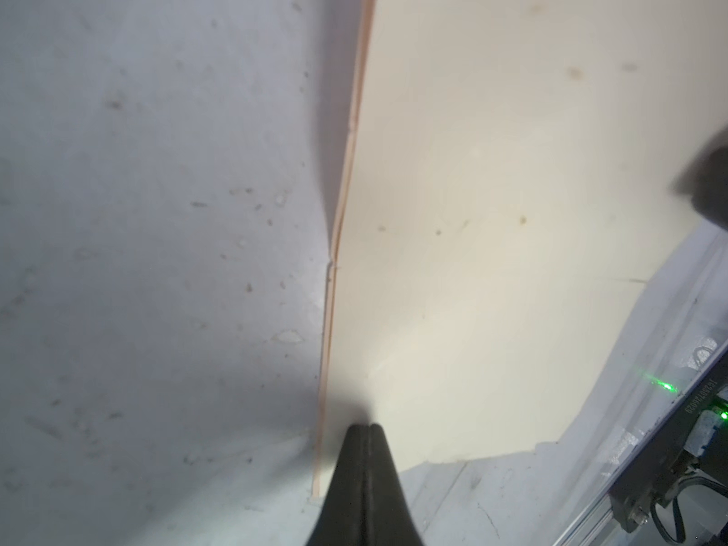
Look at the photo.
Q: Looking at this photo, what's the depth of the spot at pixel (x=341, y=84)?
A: 6.1 centimeters, roughly.
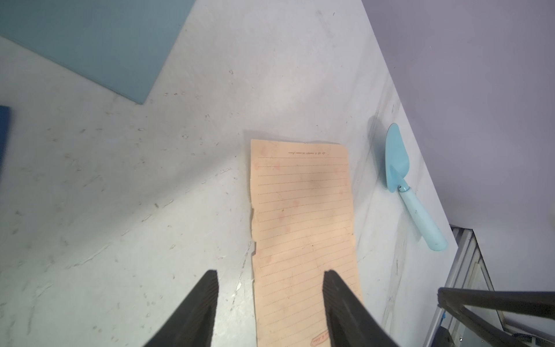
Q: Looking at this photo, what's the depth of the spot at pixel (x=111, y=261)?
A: 13.2 centimeters, roughly.
